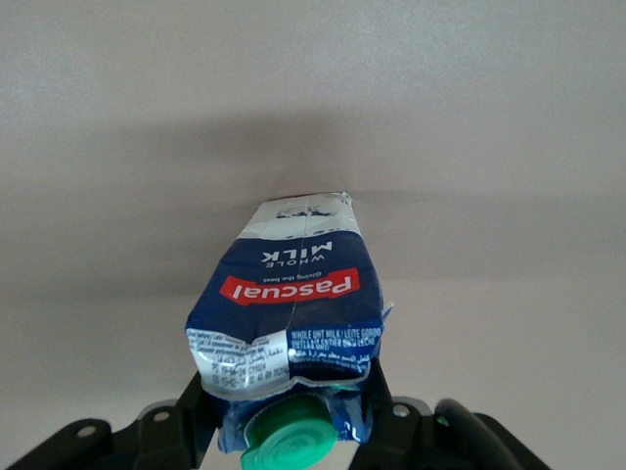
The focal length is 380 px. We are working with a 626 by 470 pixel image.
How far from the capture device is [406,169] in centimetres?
29.8

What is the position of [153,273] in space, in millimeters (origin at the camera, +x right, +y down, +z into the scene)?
(-147, 34, 342)

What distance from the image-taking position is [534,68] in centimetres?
26.6

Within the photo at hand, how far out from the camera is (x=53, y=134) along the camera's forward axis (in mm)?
298

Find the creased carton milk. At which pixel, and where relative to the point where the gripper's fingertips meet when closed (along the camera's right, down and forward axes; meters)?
(286, 333), offset (0.001, -0.029, -0.042)

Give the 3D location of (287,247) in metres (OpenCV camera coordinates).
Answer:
(-0.015, 0.006, 0.196)

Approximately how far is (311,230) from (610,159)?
24.6 centimetres

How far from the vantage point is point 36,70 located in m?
0.281

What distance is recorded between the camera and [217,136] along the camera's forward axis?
294 millimetres

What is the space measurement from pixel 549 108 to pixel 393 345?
236 mm

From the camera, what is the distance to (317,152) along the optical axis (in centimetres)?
29.5

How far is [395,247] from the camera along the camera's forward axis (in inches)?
12.70

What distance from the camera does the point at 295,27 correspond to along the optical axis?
0.263m

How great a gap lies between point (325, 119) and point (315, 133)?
0.013m

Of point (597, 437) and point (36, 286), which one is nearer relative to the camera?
point (36, 286)

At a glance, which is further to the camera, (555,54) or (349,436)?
(555,54)

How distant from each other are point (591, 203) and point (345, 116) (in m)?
0.209

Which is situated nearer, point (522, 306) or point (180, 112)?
point (180, 112)
